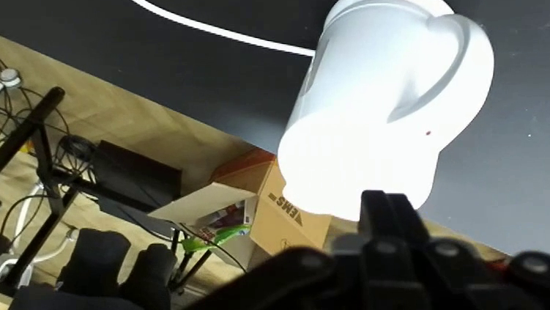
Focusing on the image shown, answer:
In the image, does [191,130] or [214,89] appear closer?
[214,89]

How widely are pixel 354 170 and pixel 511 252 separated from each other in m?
0.42

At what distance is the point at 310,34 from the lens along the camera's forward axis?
0.56m

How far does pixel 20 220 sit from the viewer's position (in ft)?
8.92

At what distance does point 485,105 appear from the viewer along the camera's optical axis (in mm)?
554

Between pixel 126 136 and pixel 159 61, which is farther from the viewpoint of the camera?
pixel 126 136

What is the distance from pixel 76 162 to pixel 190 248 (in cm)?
69.4

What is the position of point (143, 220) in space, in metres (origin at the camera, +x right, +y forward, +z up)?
(-0.584, 2.394, -0.290)

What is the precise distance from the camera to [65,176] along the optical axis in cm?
235.8

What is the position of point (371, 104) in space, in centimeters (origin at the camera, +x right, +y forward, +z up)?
(6.9, 38.3, 3.6)

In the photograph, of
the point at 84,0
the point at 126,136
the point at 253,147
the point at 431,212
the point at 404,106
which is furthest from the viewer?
the point at 126,136

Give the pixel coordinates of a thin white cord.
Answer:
(169,15)

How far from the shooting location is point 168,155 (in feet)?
7.42

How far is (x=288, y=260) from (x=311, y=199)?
0.34 m

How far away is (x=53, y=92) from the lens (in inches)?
84.62

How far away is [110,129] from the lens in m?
2.26

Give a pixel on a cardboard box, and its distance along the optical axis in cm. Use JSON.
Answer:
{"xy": [283, 224], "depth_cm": 160.9}

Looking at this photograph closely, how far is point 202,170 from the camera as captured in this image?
2.27 metres

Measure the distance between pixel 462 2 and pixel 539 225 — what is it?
33.3cm
